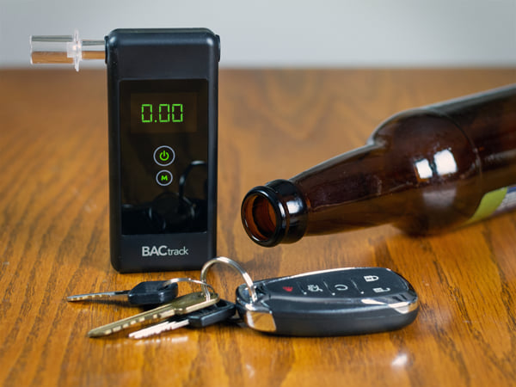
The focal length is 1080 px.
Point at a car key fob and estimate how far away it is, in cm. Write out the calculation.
Location: (329, 302)
Opposite edges: (236, 307), (417, 298)
Apparent size = sqrt((417 - 236)**2 + (307 - 298)**2) = 181 px
Physical size ~ 8.0 cm
Depth = focal length * physical size / apparent size = 1080 * 8.0 / 181 = 47.7 cm
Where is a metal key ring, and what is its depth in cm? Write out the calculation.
Location: (235, 267)
Opposite edges: (204, 264), (254, 285)
Apparent size = sqrt((254 - 204)**2 + (285 - 264)**2) = 54 px
Physical size ~ 2.4 cm
Depth = focal length * physical size / apparent size = 1080 * 2.4 / 54 = 48.0 cm
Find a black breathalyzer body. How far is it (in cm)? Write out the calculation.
Location: (162, 147)
Opposite edges: (162, 269), (163, 30)
Apparent size = sqrt((163 - 162)**2 + (269 - 30)**2) = 239 px
Physical size ~ 11.6 cm
Depth = focal length * physical size / apparent size = 1080 * 11.6 / 239 = 52.4 cm
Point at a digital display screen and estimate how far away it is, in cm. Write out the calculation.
Location: (164, 155)
Opposite edges: (162, 232), (164, 81)
Apparent size = sqrt((164 - 162)**2 + (232 - 81)**2) = 151 px
Physical size ~ 7.4 cm
Depth = focal length * physical size / apparent size = 1080 * 7.4 / 151 = 52.9 cm
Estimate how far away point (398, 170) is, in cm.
56.6
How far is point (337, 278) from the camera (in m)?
0.50
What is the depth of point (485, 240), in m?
0.60
